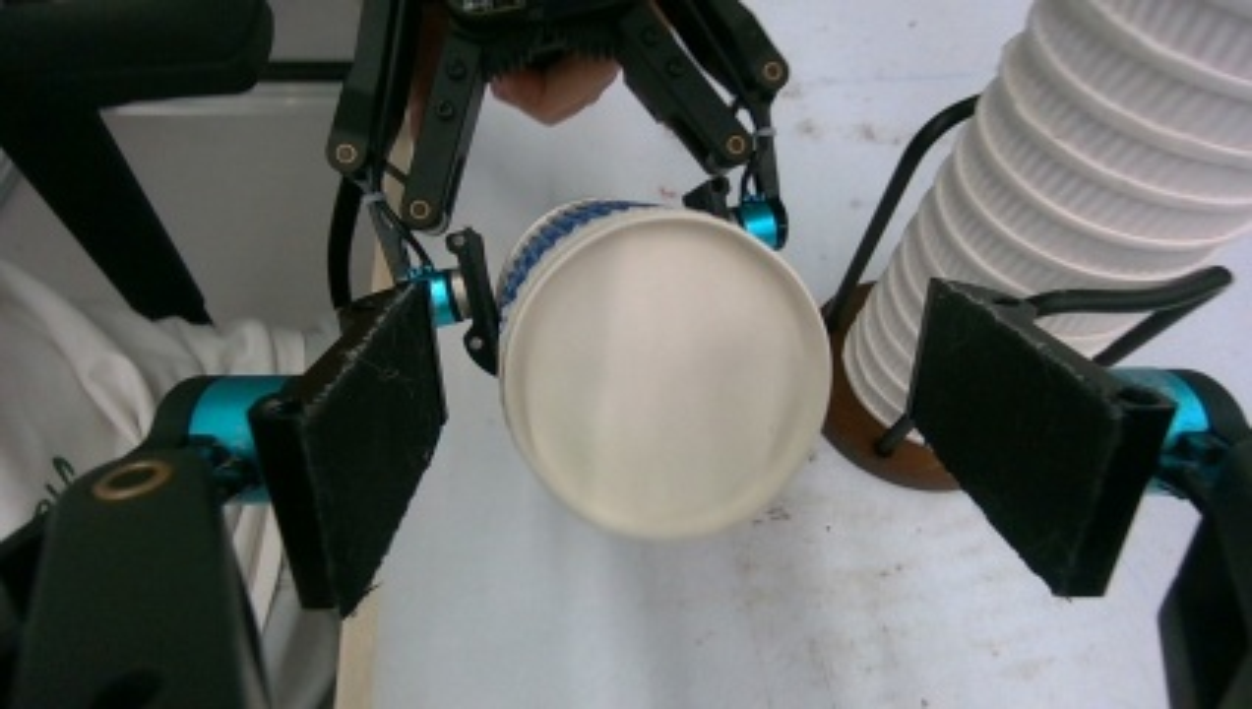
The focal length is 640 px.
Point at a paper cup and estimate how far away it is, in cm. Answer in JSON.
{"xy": [665, 350], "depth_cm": 12.5}
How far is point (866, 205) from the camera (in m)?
0.364
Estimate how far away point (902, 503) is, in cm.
27.1
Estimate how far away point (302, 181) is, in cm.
118.7
